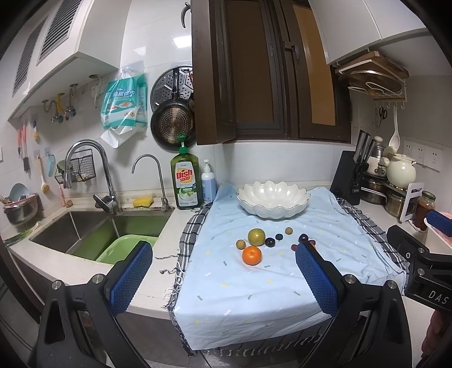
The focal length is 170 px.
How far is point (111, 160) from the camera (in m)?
0.74
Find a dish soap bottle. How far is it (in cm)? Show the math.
Position in the image: (184, 164)
Opposite edges: (181, 136), (189, 209)
Span in pixels = √((189 − 181)² + (209 − 136)²) = 73 px
Real span ≈ 29.2 cm
Distance from the camera = focal length × real span ÷ span in pixels = 170 × 29.2 ÷ 73 = 68.0 cm
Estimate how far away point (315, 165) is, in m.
0.75
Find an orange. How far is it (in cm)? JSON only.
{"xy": [251, 254], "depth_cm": 37.7}
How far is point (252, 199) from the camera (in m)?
0.72
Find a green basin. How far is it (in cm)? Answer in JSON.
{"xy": [123, 245], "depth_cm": 68.5}
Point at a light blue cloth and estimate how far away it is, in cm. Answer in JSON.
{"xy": [229, 301], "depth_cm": 28.4}
